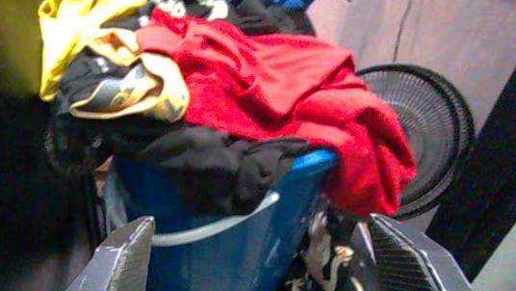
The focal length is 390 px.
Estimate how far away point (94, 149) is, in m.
0.39
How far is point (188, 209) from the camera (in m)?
0.34
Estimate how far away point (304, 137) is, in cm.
35.2
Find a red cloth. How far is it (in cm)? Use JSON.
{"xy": [258, 87], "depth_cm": 34.7}
